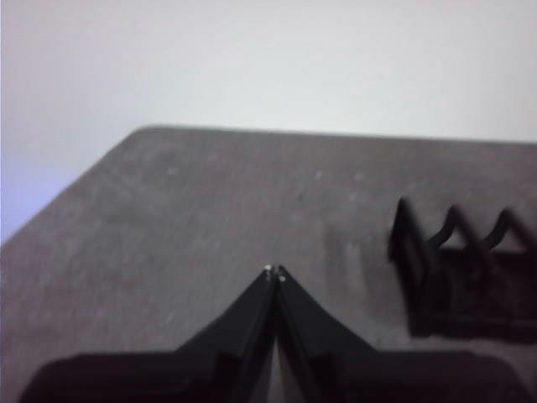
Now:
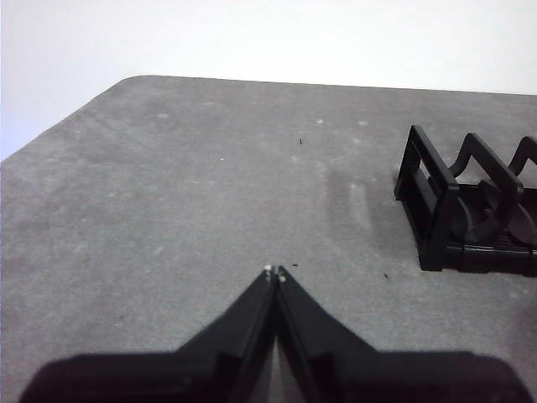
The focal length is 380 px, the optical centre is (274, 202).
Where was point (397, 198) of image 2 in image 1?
[389, 259]
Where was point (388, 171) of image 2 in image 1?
[381, 229]
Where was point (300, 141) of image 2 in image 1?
[300, 197]
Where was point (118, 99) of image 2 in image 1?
[131, 153]
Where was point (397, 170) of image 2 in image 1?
[390, 228]
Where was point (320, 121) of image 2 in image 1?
[319, 174]
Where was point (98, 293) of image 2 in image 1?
hidden
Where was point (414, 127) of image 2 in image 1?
[402, 198]
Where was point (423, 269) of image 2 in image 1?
[412, 335]
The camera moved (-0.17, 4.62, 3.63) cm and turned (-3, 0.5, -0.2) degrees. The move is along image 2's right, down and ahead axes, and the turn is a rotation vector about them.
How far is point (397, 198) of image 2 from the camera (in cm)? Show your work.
Match in image 1: (389, 259)
Lens distortion: small
Corrected for the turn = (389, 259) rotated by (3, -0.5, 0.2) degrees = (384, 239)
Shift in y = 239 - 198 = 41 px
Pixels from centre = 239 - 202 = 37 px
Depth = (focal length * move down - pixels from centre * move ahead) / shift = (380 * 4.62 - 37 * 3.63) / 41 = (1755.6 - 134.31) / 41 = 1621.29 / 41 = 39.5 cm
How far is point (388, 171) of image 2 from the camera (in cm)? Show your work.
Match in image 1: (381, 229)
Lens distortion: small
Corrected for the turn = (381, 229) rotated by (3, -0.5, 0.2) degrees = (377, 209)
Shift in y = 209 - 171 = 38 px
Pixels from centre = 209 - 202 = 7 px
Depth = (focal length * move down - pixels from centre * move ahead) / shift = (380 * 4.62 - 7 * 3.63) / 38 = (1755.6 - 25.41) / 38 = 1730.19 / 38 = 45.5 cm
